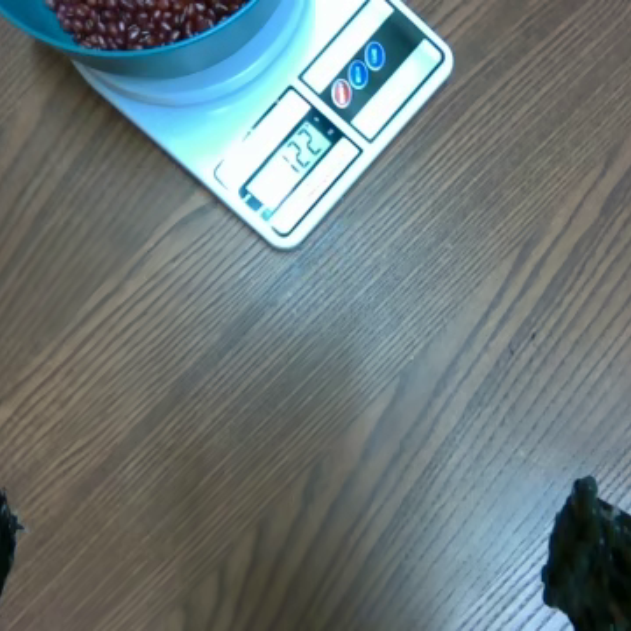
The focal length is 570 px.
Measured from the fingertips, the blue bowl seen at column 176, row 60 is 9 inches away.
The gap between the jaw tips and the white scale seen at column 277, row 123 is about 10 inches.
